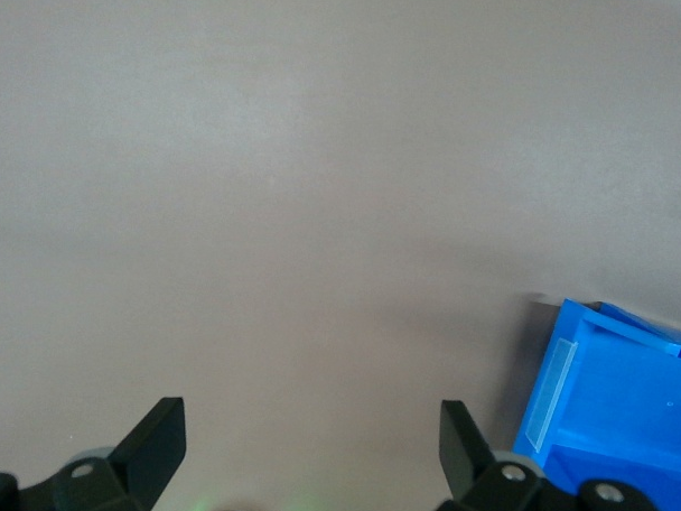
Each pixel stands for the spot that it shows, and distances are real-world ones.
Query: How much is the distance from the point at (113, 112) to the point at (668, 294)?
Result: 77.9 centimeters
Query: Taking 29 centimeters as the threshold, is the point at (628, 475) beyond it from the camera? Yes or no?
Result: yes
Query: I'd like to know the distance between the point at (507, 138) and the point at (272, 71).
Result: 31.1 centimeters
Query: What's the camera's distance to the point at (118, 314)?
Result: 62.7 centimeters
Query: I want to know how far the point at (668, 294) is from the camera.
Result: 57.4 centimeters
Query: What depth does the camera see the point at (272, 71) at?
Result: 55.6 centimeters
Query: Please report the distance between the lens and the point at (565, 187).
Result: 55.8 centimeters
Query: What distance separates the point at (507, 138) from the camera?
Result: 55.2 centimeters
